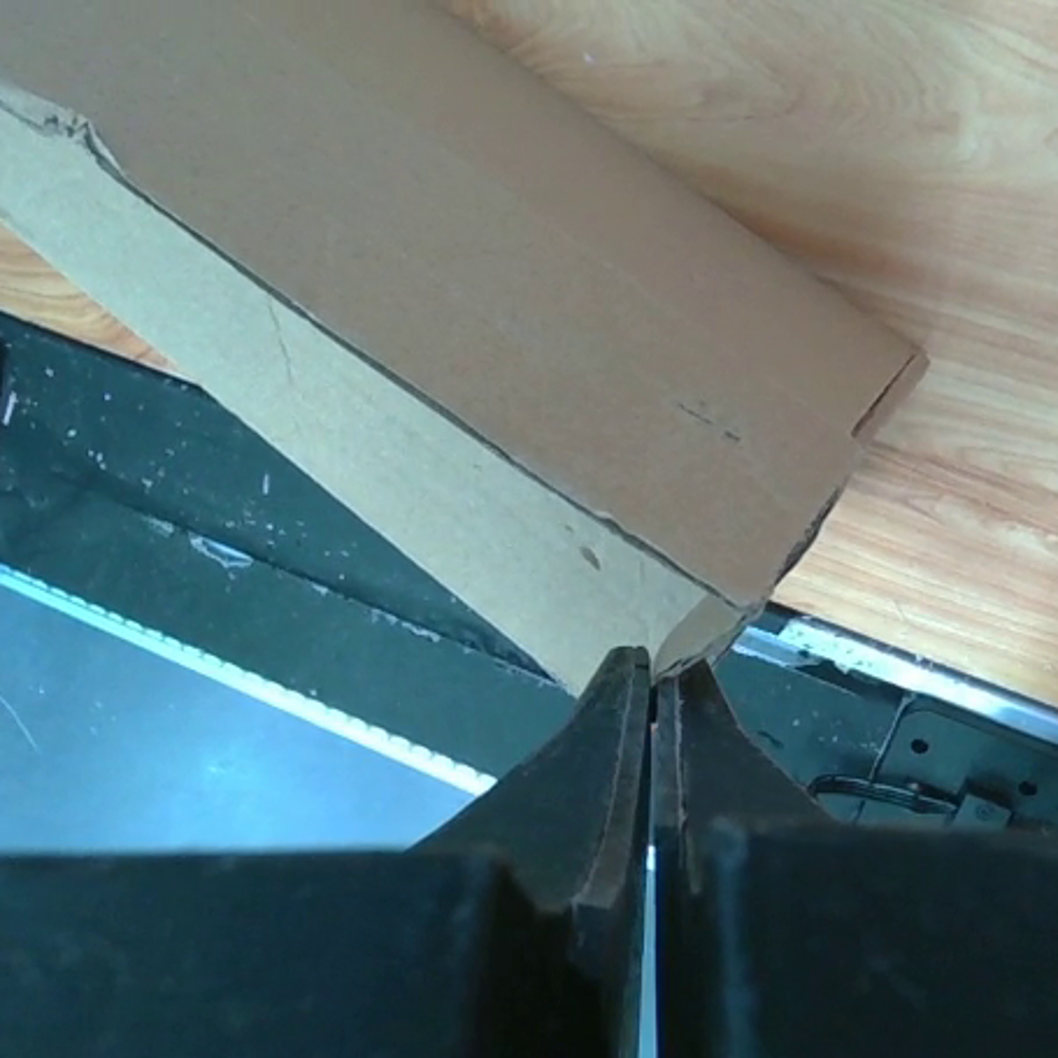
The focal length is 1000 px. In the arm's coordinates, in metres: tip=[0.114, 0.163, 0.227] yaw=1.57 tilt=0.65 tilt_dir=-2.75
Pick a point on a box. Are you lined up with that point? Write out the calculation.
Box: pixel (505, 336)
Spot straight below the gripper: (653, 623)
Error right in the image ≈ -0.034 m
Error up in the image ≈ 0.046 m
Image right, in the arm's axes = (cos(yaw), sin(yaw)) = (cos(1.57), sin(1.57)) = (0.001, 1.000)
Image up, in the arm's axes = (-sin(yaw), cos(yaw)) = (-1.000, 0.001)
Move = error right × image right + error up × image up = -0.034 × (0.001, 1.000) + 0.046 × (-1.000, 0.001) = (-0.046, -0.034) m
Target = tip + move = (0.114, 0.163) + (-0.046, -0.034) = (0.068, 0.129) m
Distance to move = √((-0.046)² + (-0.034)²) = 0.057 m
Lined up (within 0.02 m)? 0.057 ≥ 0.02, so no
